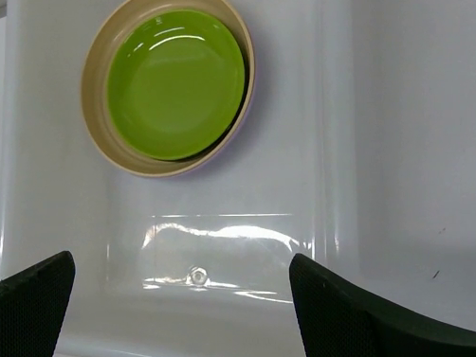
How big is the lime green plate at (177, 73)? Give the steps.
Real size ≈ 15.1 cm
Edge pixels: (176, 10), (176, 159)
Size in pixels = 159 - 10 = 149 px
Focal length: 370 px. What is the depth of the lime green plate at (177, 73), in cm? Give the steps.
Distance from the camera = focal length × real size / size in pixels = 370 × 15.1 / 149 = 37.5 cm
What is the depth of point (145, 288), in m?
0.418
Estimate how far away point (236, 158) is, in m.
0.380
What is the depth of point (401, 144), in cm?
31.9
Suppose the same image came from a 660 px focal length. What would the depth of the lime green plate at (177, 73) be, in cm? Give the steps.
Distance from the camera = focal length × real size / size in pixels = 660 × 15.1 / 149 = 66.9 cm
